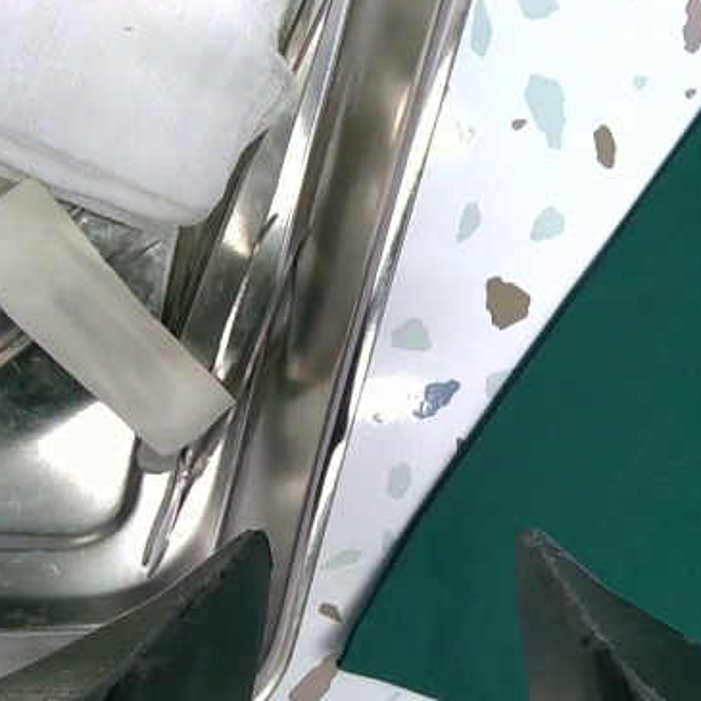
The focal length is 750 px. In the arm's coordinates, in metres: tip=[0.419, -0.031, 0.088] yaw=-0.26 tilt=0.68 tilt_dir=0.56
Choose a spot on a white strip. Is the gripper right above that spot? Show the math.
White strip: pixel (20, 246)
Spot straight below the gripper: (338, 484)
Error right in the image ≈ -0.055 m
Error up in the image ≈ 0.053 m
Image right, in the arm's axes = (cos(yaw), sin(yaw)) = (cos(-0.26), sin(-0.26)) = (0.966, -0.257)
Image up, in the arm's axes = (-sin(yaw), cos(yaw)) = (0.257, 0.966)
Move = error right * image right + error up * image up = -0.055 * (0.966, -0.257) + 0.053 * (0.257, 0.966) = (-0.040, 0.065) m
Target = tip + move = (0.419, -0.031) + (-0.040, 0.065) = (0.379, 0.034) m
Distance to move = sqrt((-0.040)^2 + 0.065^2) = 0.076 m
Lined up (within 0.02 m)? 0.076 >= 0.02, so no
